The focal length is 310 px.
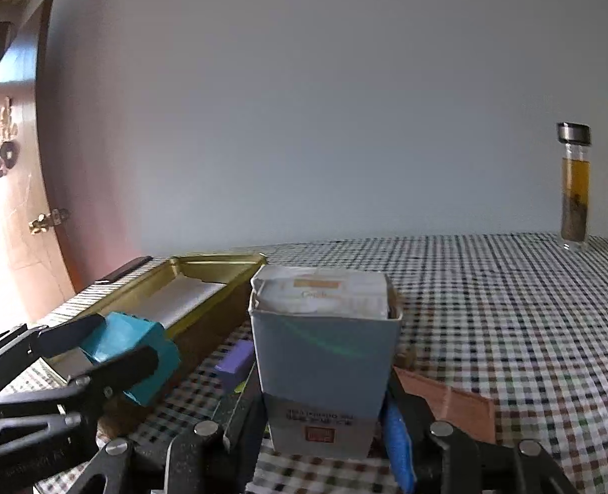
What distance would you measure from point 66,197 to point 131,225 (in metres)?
0.412

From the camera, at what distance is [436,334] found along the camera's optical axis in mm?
252

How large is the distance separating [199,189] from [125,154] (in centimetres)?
29.1

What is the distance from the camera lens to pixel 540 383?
0.519 feet

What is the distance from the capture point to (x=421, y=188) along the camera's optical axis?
52.7 centimetres

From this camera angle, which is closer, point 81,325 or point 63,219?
point 81,325

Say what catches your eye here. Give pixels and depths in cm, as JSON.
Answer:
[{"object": "bottle", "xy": [574, 185], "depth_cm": 34.8}, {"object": "checkered table", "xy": [542, 325], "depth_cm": 22.2}]

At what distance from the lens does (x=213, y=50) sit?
1.857 feet

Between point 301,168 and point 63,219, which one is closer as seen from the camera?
point 301,168

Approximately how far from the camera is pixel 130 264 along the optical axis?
28.20 inches

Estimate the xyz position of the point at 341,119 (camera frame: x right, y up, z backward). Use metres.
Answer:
(0.066, 0.239, -0.538)

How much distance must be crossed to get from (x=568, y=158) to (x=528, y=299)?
285mm

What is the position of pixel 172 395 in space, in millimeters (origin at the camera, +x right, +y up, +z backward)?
(-117, -124, -226)

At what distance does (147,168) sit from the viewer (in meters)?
0.719

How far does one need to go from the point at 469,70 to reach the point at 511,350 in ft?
1.582

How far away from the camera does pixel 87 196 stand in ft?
2.742

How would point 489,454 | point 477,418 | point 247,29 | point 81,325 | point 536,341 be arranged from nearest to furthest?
point 489,454, point 477,418, point 81,325, point 536,341, point 247,29

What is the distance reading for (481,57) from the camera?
0.411 metres
